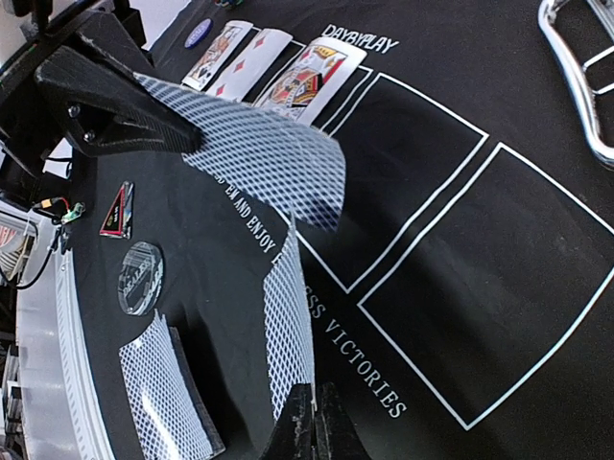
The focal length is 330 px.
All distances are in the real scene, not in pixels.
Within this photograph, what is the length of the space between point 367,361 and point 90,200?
42.0cm

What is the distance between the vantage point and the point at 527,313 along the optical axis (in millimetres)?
98

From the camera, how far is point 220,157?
0.131 metres

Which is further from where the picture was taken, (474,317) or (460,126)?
(460,126)

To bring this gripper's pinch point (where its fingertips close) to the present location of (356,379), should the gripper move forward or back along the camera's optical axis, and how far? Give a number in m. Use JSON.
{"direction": "forward", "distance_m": 0.033}

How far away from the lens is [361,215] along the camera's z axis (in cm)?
14.8

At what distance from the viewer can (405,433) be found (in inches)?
4.25

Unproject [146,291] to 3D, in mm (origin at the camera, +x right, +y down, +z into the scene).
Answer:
(-124, 48, 225)

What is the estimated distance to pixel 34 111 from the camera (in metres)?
0.107

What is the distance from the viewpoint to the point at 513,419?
0.289 ft

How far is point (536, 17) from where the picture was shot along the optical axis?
120 millimetres

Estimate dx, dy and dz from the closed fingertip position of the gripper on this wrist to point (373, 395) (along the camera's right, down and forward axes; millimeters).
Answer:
(25, 16, 27)

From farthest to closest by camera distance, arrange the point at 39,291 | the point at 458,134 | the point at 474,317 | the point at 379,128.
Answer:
the point at 39,291, the point at 379,128, the point at 458,134, the point at 474,317

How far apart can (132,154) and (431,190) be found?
1.078 ft

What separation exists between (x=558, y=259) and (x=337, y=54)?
168 mm

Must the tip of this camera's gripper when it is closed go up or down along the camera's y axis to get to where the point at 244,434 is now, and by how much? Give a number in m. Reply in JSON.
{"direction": "down", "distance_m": 0.056}

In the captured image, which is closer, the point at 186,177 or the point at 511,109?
the point at 511,109

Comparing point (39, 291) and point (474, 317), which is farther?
point (39, 291)

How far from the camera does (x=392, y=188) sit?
0.469 feet

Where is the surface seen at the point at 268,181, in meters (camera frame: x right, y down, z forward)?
(-0.017, -0.019, 0.132)

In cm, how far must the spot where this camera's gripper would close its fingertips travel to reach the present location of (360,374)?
4.0

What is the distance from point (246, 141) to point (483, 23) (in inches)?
5.71

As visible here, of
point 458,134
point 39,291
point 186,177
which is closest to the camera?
point 458,134

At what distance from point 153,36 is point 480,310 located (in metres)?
0.644

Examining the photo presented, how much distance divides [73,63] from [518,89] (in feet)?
0.643

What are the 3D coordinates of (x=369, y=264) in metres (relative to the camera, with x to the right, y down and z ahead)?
(0.026, 0.015, 0.139)

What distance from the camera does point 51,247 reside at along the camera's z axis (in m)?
0.450
